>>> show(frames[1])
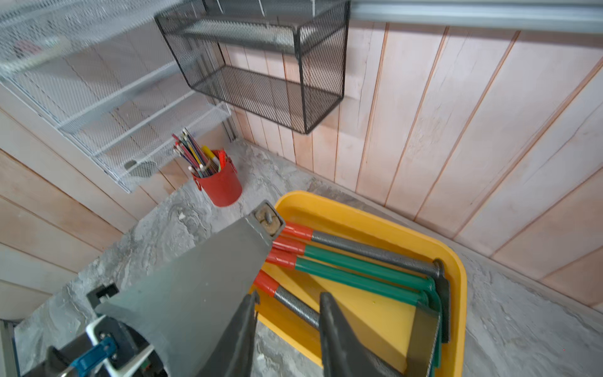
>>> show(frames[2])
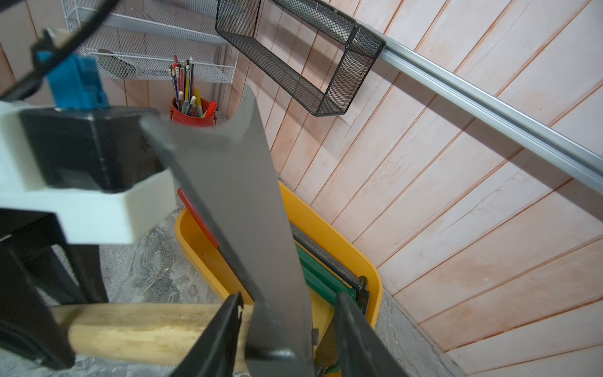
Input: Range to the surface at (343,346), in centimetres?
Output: I'd say 8.4 cm.
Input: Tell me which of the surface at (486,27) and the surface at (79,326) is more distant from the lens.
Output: The surface at (486,27) is further away.
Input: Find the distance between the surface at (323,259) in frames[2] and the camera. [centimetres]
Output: Close to 42.0 cm.
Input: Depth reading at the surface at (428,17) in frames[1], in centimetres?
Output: 24.5 cm from the camera.
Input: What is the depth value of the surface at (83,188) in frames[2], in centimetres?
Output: About 8.7 cm from the camera.
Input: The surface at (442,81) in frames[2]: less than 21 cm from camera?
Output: Nope.
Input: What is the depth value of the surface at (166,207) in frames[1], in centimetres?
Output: I'd estimate 62.5 cm.
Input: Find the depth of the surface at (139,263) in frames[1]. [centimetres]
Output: Looks like 52.7 cm.
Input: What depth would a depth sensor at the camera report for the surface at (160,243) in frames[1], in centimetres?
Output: Depth: 55.1 cm.
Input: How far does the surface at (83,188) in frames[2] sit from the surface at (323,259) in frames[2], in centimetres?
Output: Estimated: 39.1 cm.
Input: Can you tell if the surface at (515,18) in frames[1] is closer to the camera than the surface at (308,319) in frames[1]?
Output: Yep.
